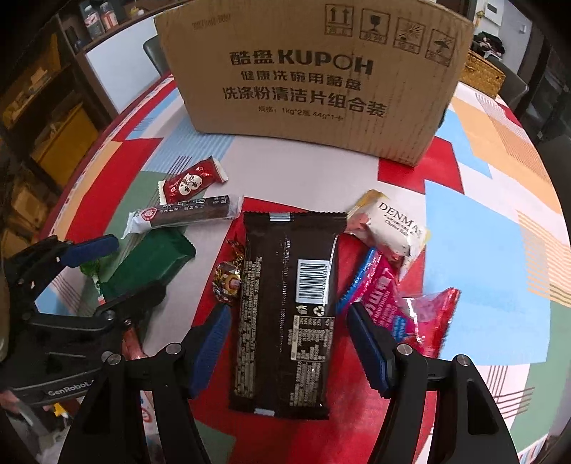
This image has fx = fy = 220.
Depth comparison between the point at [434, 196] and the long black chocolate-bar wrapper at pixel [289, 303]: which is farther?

The point at [434, 196]

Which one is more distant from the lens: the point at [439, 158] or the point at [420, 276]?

The point at [439, 158]

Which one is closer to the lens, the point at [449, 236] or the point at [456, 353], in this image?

The point at [456, 353]

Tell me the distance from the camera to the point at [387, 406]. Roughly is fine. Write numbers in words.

Eleven centimetres

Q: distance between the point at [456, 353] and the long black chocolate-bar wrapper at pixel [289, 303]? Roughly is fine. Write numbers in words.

Thirteen centimetres

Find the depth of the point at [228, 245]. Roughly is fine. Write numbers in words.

Sixteen centimetres

